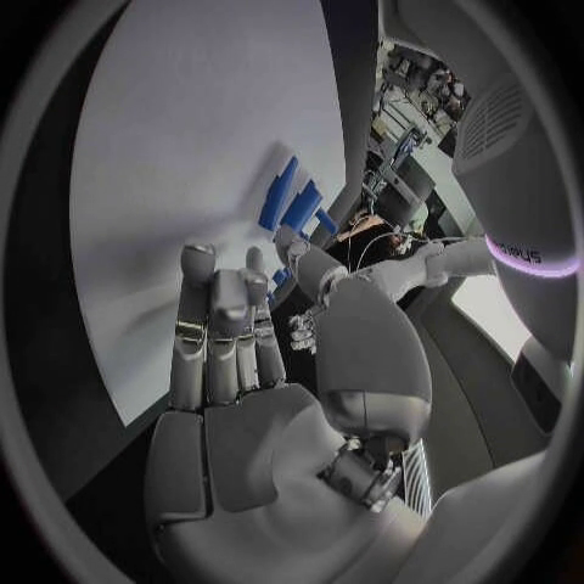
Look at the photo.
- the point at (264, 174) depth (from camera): 11 centimeters
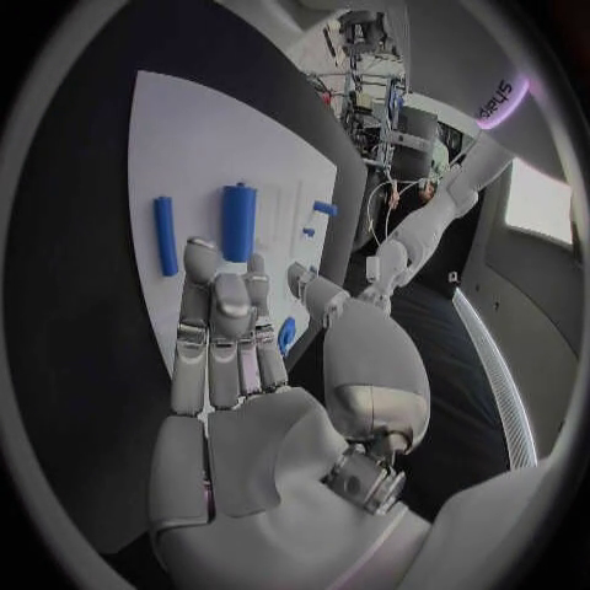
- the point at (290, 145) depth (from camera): 19 centimeters
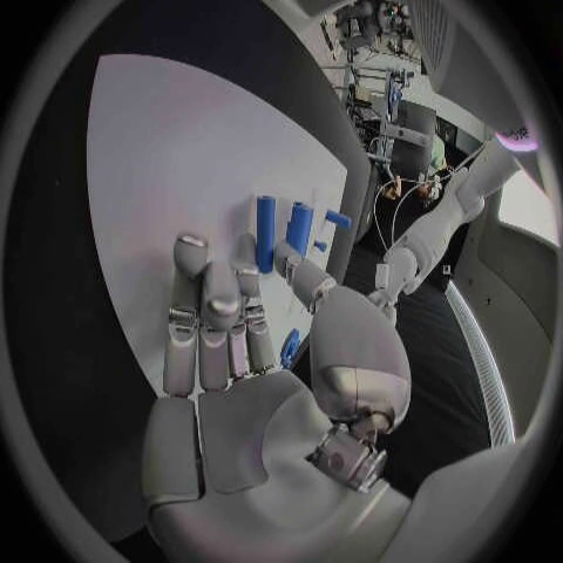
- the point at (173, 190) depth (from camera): 7 centimeters
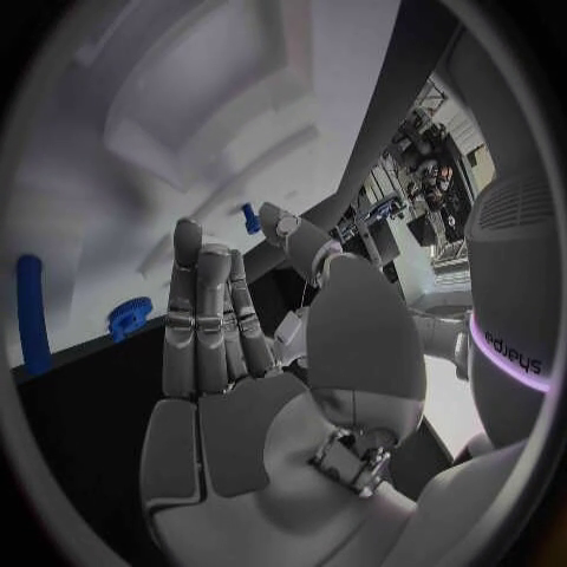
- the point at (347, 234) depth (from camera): 129 centimeters
